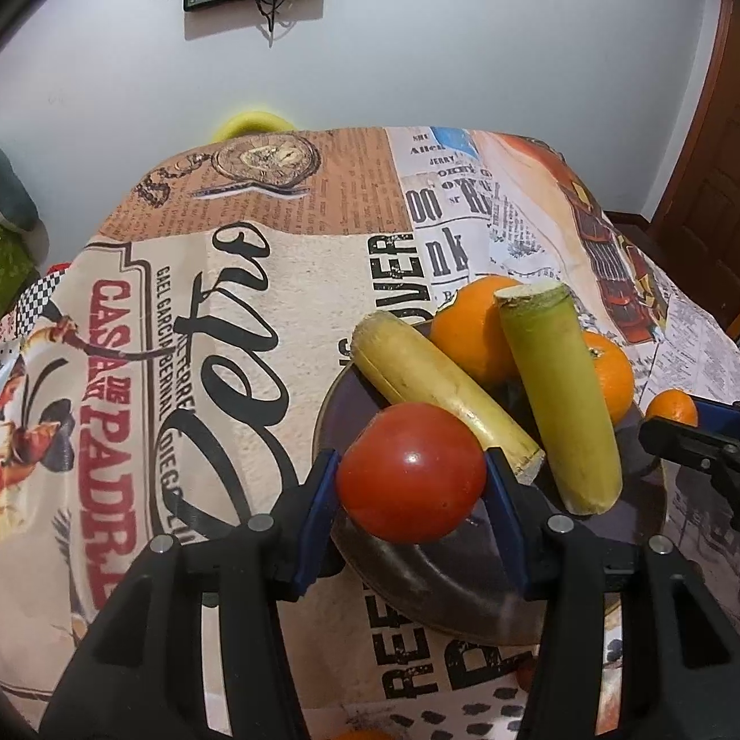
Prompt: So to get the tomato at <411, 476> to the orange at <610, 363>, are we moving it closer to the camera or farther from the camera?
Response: farther

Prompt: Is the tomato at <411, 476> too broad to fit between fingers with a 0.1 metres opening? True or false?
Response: false

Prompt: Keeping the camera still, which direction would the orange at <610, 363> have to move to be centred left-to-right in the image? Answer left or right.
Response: left

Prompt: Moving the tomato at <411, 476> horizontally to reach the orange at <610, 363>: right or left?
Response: right

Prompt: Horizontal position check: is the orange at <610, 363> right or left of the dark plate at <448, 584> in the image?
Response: right

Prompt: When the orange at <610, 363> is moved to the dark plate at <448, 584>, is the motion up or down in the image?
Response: down

